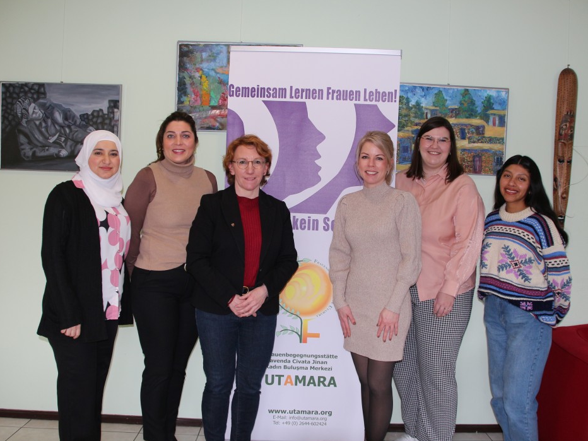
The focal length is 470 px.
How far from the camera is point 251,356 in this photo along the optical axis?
2.24 metres

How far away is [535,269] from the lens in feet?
7.36

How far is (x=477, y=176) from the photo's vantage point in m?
2.96

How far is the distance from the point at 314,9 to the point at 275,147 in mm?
1039

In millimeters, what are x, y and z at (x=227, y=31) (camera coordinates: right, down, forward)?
(-407, -1160, 2953)

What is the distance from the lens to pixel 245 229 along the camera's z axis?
2.17 m

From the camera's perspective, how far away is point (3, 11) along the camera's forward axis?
9.85 ft

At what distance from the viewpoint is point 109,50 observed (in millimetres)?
2989

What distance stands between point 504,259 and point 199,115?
1.94 meters

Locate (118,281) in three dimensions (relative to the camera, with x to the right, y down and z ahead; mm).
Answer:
(-777, 272, 2136)

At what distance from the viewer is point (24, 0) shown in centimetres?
300

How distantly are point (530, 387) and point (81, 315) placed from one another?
6.93 ft

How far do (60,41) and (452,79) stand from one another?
2.44 m

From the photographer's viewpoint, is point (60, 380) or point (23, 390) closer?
point (60, 380)

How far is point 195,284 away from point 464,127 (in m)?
1.89

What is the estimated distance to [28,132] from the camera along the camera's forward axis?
3.00 metres

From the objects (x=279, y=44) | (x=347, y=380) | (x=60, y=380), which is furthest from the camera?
(x=279, y=44)

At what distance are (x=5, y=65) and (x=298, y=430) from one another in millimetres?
2780

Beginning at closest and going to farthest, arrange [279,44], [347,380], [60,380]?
[60,380] → [347,380] → [279,44]

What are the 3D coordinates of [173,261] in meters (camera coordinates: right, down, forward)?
(-0.56, 0.19, 2.25)

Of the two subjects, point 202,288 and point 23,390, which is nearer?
point 202,288

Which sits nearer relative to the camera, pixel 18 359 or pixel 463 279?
pixel 463 279

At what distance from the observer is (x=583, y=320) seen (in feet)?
9.80
